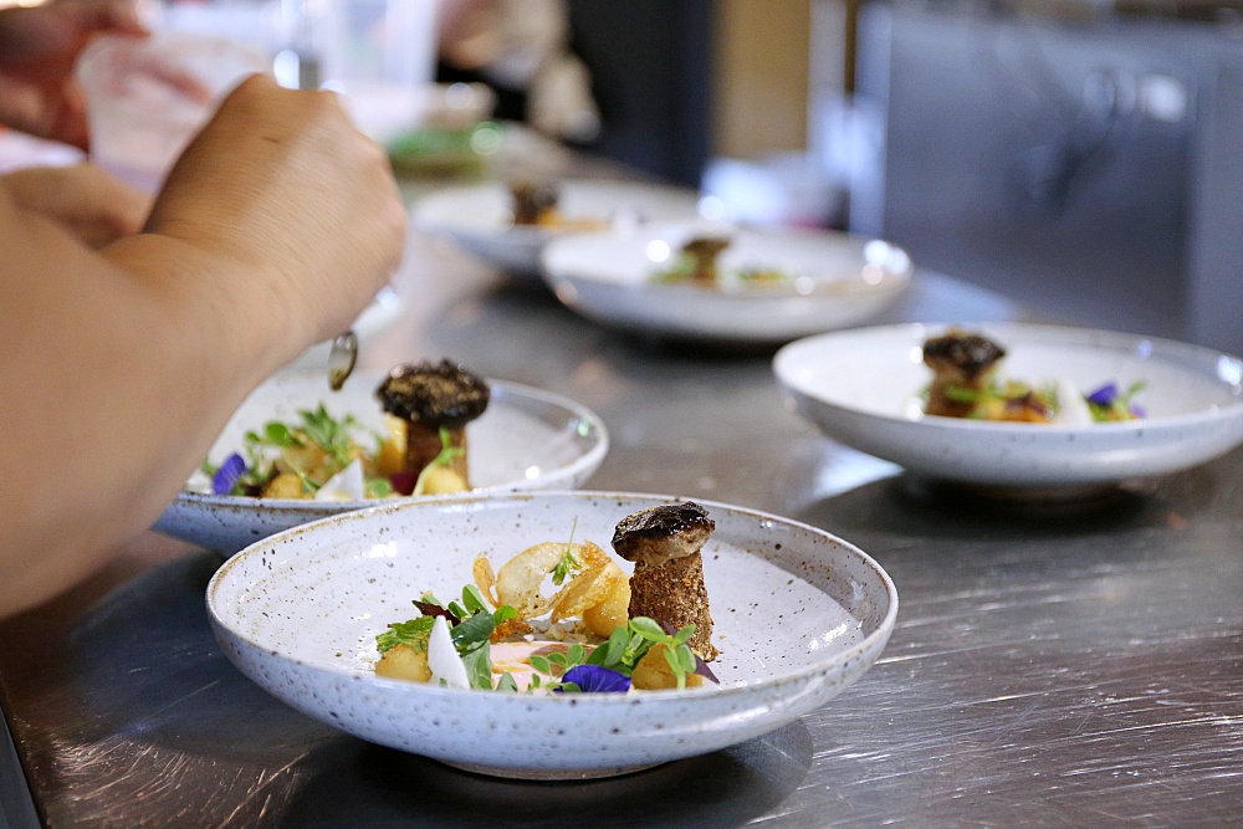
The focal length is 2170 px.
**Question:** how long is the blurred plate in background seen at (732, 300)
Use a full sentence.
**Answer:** The estimate for the length of the blurred plate in background seen at (732, 300) is 24.0 centimetres.

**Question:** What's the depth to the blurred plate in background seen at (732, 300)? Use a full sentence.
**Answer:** Seen from the camera, the blurred plate in background seen at (732, 300) lies at a depth of 135.1 centimetres.

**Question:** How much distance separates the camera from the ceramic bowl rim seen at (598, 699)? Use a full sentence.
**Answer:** The distance between the lens and the ceramic bowl rim seen at (598, 699) is 70.3 centimetres.

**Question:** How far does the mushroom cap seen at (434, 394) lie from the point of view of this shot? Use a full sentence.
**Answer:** The camera is separated from the mushroom cap seen at (434, 394) by 98.2 centimetres.

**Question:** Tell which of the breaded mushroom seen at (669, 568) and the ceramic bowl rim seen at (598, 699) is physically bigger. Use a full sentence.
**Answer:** Out of the ceramic bowl rim seen at (598, 699) and the breaded mushroom seen at (669, 568), the one that is bigger in person is the ceramic bowl rim.

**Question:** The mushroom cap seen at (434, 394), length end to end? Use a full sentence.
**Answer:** End to end, the mushroom cap seen at (434, 394) spans about 5.2 centimetres.

